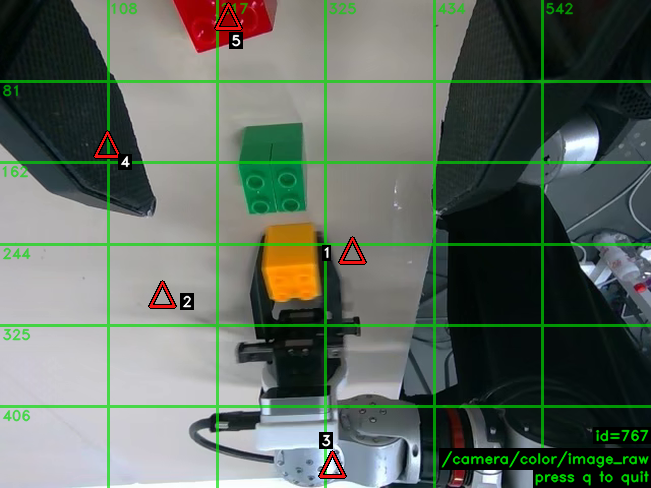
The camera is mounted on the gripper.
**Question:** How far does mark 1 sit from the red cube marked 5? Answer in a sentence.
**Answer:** It's about 6.5 inches.

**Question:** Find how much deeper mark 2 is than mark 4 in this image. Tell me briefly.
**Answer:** 8.3 inches, approximately.

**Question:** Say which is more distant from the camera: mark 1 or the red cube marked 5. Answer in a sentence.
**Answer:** Mark 1 is deeper.

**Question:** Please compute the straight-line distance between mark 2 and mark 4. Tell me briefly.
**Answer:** Straight line: 9.2 inches.

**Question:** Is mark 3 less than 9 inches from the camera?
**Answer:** No.

